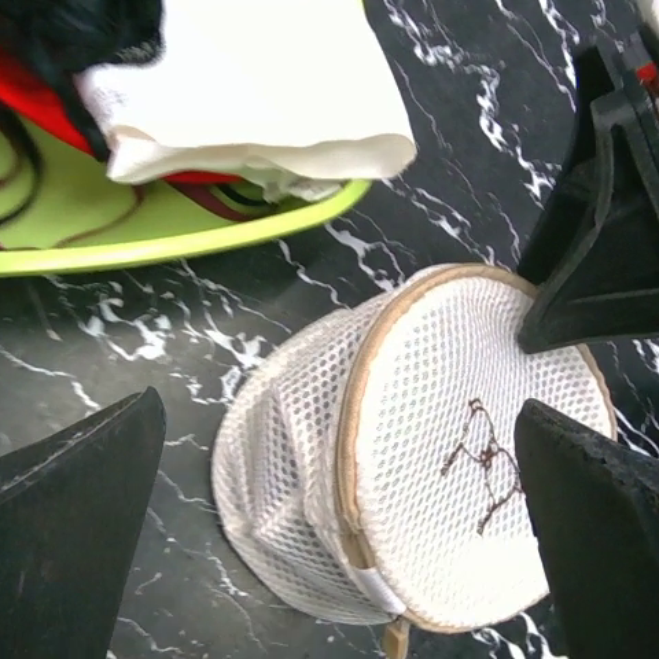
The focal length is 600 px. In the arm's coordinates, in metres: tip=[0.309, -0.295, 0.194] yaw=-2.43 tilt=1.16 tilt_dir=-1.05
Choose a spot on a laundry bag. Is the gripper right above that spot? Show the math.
Laundry bag: at (368, 493)
Where the gripper would land: (205, 447)
Error right in the image ≈ 0.038 m
Error up in the image ≈ -0.021 m
Image right, in the arm's axes = (cos(yaw), sin(yaw)) = (cos(-2.43), sin(-2.43)) = (-0.757, -0.653)
Image up, in the arm's axes = (-sin(yaw), cos(yaw)) = (0.653, -0.757)
Move = error right · image right + error up · image up = 0.038 · (-0.757, -0.653) + (-0.021) · (0.653, -0.757) = (-0.042, -0.009) m
Target = tip + move = (0.309, -0.295) + (-0.042, -0.009) = (0.267, -0.304) m
Length of the move = √((-0.042)² + (-0.009)²) = 0.043 m
Lined up (within 0.02 m)? 0.043 ≥ 0.02, so no
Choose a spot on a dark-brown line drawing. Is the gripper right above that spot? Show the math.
Dark-brown line drawing: at (493, 452)
Where the gripper would land: (205, 447)
Error right in the image ≈ 0.105 m
Error up in the image ≈ -0.004 m
Image right, in the arm's axes = (cos(yaw), sin(yaw)) = (cos(-2.43), sin(-2.43)) = (-0.757, -0.653)
Image up, in the arm's axes = (-sin(yaw), cos(yaw)) = (0.653, -0.757)
Move = error right · image right + error up · image up = 0.105 · (-0.757, -0.653) + (-0.004) · (0.653, -0.757) = (-0.082, -0.066) m
Target = tip + move = (0.309, -0.295) + (-0.082, -0.066) = (0.227, -0.361) m
Length of the move = √((-0.082)² + (-0.066)²) = 0.105 m
Lined up (within 0.02 m)? 0.105 ≥ 0.02, so no
